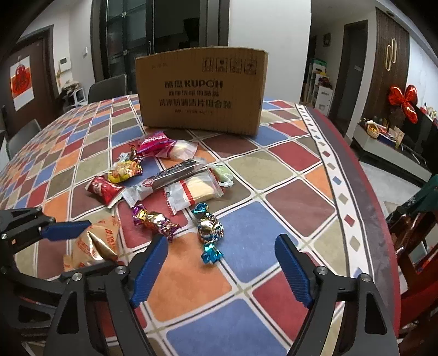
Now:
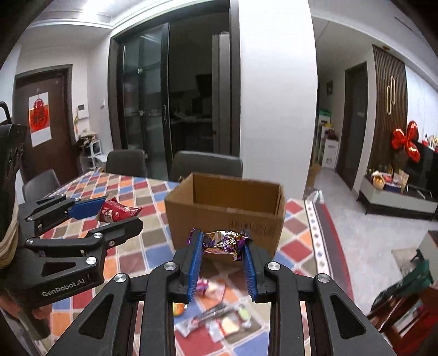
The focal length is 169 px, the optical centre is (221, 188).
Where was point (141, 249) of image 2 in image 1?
[108, 135]
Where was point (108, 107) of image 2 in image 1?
[91, 53]
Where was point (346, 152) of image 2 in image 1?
[340, 101]
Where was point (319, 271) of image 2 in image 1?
[319, 149]
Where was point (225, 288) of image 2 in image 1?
[198, 149]
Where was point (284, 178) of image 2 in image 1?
hidden
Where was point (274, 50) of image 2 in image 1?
out of view
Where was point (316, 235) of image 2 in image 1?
[310, 124]
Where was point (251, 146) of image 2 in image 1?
hidden
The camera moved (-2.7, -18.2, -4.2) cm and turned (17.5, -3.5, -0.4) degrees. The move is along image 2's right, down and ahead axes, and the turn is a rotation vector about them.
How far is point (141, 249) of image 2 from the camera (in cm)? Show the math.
Match in image 1: (108, 135)
Lens distortion: too large to triangulate
Estimated depth ≈ 38.5 cm
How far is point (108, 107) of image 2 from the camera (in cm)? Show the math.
Match in image 1: (91, 53)
Lens distortion: too large to triangulate
Estimated depth ≈ 151.1 cm
